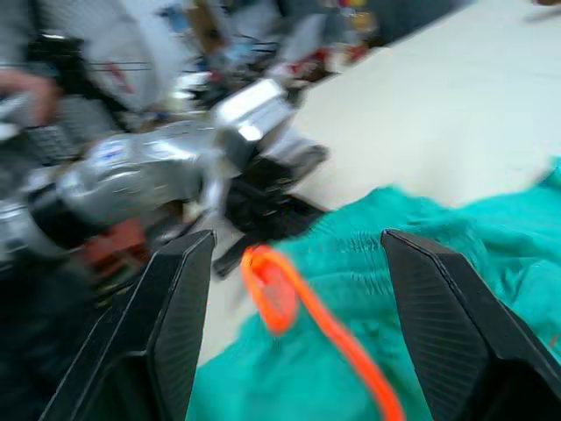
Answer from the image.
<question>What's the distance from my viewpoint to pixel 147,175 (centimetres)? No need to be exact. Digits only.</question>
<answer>26</answer>
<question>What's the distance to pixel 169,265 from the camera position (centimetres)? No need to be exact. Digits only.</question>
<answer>7</answer>
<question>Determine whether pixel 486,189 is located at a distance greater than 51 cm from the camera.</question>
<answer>No</answer>
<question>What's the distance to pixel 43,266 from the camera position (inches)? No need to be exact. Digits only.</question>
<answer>12</answer>
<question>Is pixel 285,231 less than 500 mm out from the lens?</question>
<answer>Yes</answer>
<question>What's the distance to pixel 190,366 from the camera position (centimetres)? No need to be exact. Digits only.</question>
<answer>7</answer>
